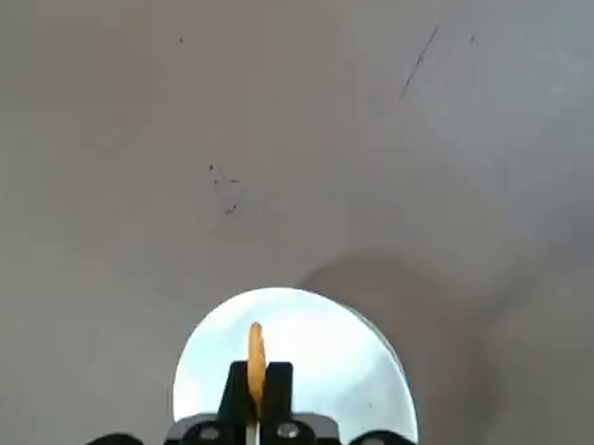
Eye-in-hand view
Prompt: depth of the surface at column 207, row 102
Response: 0.308 m.

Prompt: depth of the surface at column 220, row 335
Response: 0.261 m.

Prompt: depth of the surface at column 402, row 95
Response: 0.265 m.

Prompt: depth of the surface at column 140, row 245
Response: 0.325 m.

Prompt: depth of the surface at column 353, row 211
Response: 0.275 m.

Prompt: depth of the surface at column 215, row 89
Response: 0.306 m.

